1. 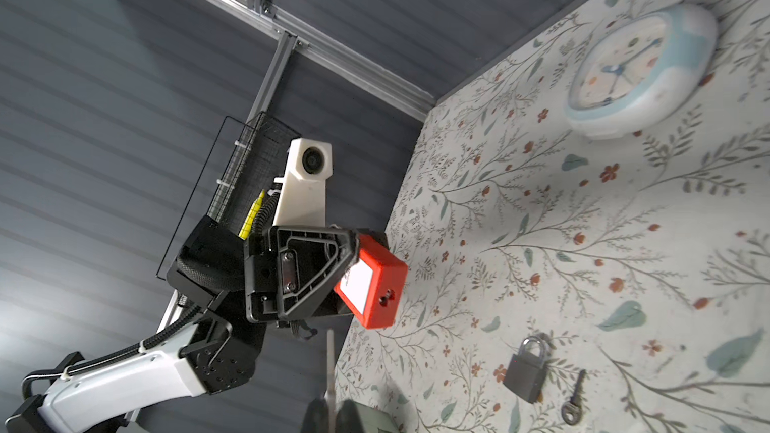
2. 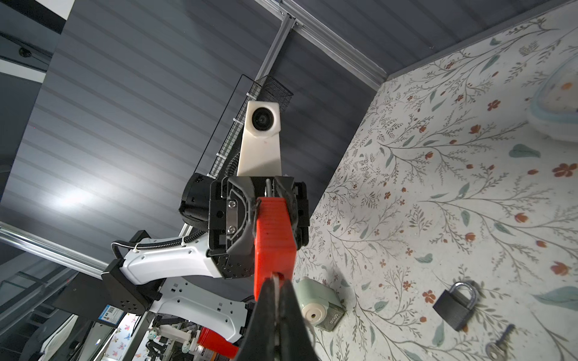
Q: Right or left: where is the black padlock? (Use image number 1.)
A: right
